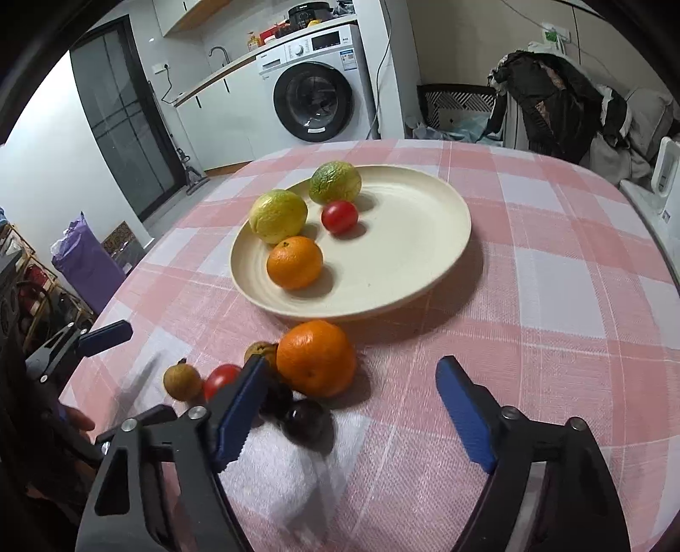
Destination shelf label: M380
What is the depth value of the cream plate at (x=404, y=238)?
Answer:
Approx. 0.217 meters
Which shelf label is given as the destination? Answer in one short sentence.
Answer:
The destination shelf label is M380.
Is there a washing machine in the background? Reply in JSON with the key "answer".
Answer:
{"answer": "yes"}
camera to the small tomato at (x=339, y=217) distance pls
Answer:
Approx. 0.222 meters
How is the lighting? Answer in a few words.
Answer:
Bright indoor lighting
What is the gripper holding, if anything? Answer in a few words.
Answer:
Nothing, its jaws are open
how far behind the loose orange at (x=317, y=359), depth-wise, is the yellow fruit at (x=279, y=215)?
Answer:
Approx. 0.090 meters
